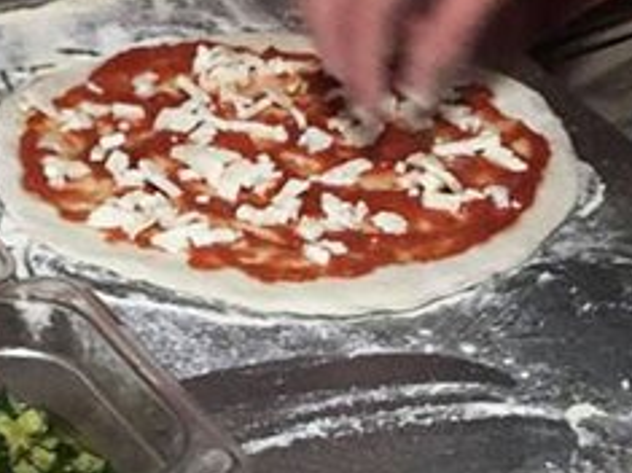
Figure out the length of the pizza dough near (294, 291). roughly 0.9 ft
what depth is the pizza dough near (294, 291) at roughly 5.2 ft
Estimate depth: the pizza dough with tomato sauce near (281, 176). roughly 5.5 ft
